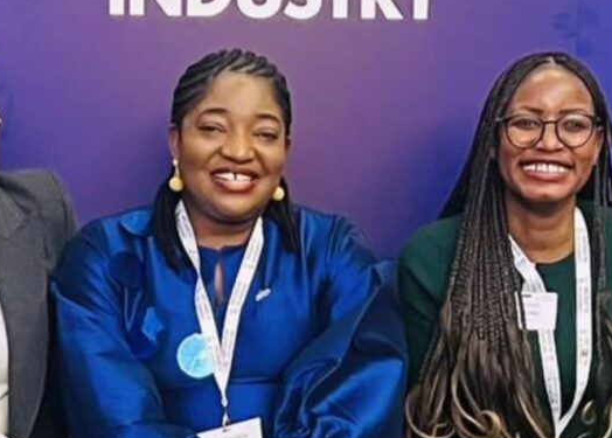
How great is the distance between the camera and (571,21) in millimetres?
3349

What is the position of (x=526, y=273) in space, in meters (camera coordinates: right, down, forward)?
(0.50, 0.13, 2.86)

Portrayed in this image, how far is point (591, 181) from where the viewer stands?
3.03 meters

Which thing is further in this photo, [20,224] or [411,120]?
[411,120]

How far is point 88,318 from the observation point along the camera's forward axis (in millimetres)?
2663

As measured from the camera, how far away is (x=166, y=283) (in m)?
2.75

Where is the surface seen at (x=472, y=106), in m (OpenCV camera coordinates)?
(0.45, -0.30, 3.37)

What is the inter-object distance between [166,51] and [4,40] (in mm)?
432

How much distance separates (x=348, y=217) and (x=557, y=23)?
2.50 feet

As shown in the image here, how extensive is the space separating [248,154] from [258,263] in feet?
0.84

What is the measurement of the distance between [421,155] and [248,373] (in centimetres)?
94

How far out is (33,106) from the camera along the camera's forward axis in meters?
3.31

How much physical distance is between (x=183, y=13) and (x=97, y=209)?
1.92 ft

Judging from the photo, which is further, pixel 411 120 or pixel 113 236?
pixel 411 120

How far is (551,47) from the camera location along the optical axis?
11.0ft

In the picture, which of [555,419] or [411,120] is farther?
[411,120]

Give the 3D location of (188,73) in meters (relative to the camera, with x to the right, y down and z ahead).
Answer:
(-0.27, -0.33, 2.83)

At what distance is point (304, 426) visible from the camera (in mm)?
2616

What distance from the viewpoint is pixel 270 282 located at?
2.78m

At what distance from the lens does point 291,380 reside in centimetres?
269

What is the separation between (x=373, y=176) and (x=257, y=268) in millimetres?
715
